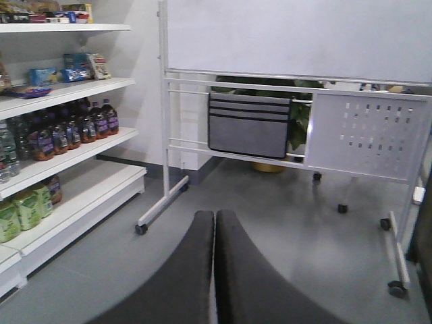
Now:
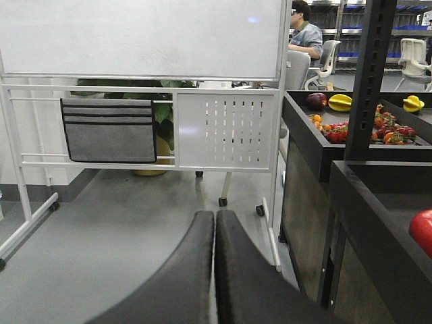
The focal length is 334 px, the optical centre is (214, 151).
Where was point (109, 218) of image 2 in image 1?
[230, 205]
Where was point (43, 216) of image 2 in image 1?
[176, 194]
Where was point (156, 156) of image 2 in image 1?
[286, 153]
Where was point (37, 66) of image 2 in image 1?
[194, 63]
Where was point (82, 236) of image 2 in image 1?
hidden
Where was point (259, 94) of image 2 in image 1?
[409, 99]
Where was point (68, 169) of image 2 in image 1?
[199, 156]
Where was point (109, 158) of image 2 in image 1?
[242, 149]
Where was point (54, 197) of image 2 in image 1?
[185, 179]
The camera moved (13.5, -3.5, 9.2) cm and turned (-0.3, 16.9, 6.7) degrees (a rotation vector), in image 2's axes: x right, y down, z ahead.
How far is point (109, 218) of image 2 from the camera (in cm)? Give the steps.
In image 1: (230, 205)
Lens distortion: small
Corrected for the turn = (230, 205) rotated by (0.3, -16.9, -6.7) degrees = (136, 208)
Disparity in x = 136 - 109 = 27 px
Pixels from centre = 136 - 214 = -78 px
Depth = (focal length * move right - pixels from centre * move ahead) / disparity = (334 * 13.5 - (-78) * 9.2) / 27 = (4509 - (-717.6)) / 27 = 5226.6 / 27 = 193.6 cm
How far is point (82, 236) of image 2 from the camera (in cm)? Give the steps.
In image 1: hidden, so can't triangulate
Depth by eye: about 173.5 cm
